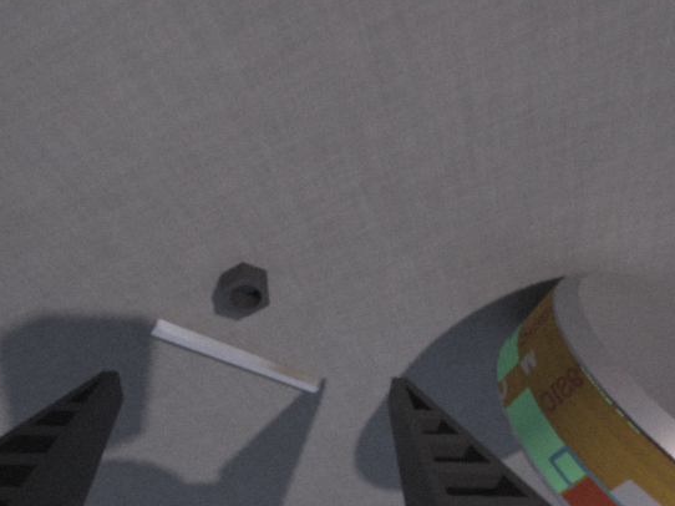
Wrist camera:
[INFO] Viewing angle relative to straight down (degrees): 39°
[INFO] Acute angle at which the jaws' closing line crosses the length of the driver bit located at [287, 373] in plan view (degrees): 35°
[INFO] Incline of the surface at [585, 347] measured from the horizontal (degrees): 87°
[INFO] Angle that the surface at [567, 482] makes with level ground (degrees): 66°
